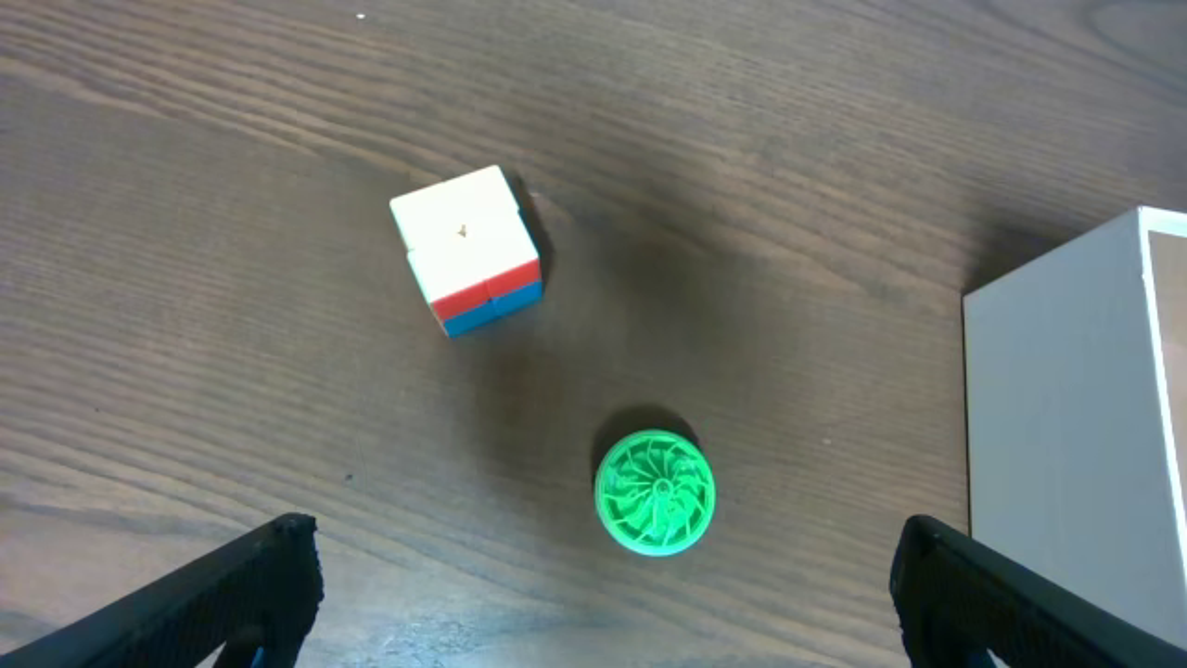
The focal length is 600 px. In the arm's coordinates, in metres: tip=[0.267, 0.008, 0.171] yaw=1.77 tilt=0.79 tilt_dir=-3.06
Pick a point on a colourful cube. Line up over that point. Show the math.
Colourful cube: at (468, 240)
Spot straight below the gripper: (545, 542)
Offset right in the image ≈ -0.040 m
Offset up in the image ≈ 0.117 m
Image right, in the arm's axes = (cos(yaw), sin(yaw)) = (cos(1.77), sin(1.77)) = (-0.198, 0.980)
Image up, in the arm's axes = (-sin(yaw), cos(yaw)) = (-0.980, -0.198)
Move = offset right * image right + offset up * image up = -0.040 * (-0.198, 0.980) + 0.117 * (-0.980, -0.198) = (-0.107, -0.062) m
New position = tip + move = (0.267, 0.008) + (-0.107, -0.062) = (0.160, -0.054) m
Length of the move = sqrt((-0.107)^2 + (-0.062)^2) = 0.124 m
Lined up to begin with (within 0.02 m)? 0.124 >= 0.02, so no
